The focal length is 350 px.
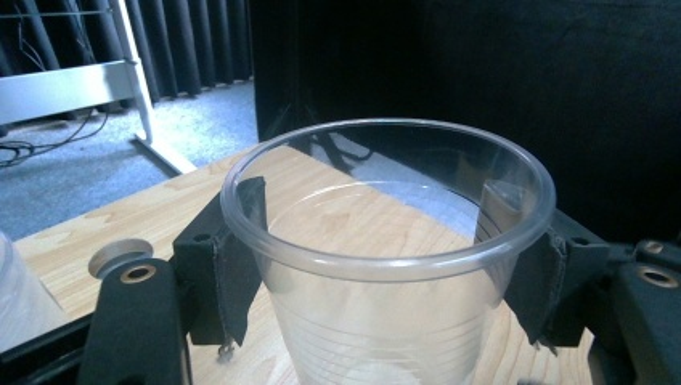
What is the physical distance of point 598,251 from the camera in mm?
68

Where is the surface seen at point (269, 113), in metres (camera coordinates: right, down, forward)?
(-0.291, -0.326, 1.418)

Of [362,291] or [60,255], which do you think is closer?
[362,291]

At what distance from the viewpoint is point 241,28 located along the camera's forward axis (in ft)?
7.255

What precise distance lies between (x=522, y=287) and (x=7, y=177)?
6.077 ft

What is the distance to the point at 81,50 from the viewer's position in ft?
5.240

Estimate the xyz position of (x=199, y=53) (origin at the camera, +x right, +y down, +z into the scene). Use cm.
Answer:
(-84.8, -84.3, 209.3)

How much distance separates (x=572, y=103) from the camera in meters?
0.886

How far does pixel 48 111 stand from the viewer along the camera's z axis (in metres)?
1.288

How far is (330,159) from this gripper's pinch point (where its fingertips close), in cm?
2.9

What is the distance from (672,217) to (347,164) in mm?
1055

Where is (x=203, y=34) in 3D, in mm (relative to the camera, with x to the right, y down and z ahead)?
(-805, -931, 2031)

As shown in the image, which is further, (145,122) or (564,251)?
(145,122)

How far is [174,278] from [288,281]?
22 millimetres

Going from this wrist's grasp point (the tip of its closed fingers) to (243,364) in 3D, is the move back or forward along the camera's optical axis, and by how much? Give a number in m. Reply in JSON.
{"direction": "forward", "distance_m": 0.121}

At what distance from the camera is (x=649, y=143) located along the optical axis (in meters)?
0.811

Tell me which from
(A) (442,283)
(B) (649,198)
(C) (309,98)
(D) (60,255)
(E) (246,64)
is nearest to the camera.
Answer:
(A) (442,283)

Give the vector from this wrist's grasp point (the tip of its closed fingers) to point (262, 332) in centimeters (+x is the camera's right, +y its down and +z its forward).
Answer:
(-6.7, 9.5, 14.2)

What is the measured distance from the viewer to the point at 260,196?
0.331 feet

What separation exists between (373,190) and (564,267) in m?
0.081

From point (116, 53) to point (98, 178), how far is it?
2.362ft

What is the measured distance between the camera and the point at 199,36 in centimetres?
203.2

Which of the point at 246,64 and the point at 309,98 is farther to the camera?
the point at 246,64

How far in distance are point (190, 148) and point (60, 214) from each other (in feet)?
1.897

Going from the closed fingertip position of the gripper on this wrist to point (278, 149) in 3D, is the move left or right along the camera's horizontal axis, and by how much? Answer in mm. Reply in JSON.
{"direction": "left", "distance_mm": 28}

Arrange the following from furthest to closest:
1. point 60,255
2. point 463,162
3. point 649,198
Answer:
point 649,198 → point 60,255 → point 463,162

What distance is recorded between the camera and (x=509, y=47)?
0.937 m
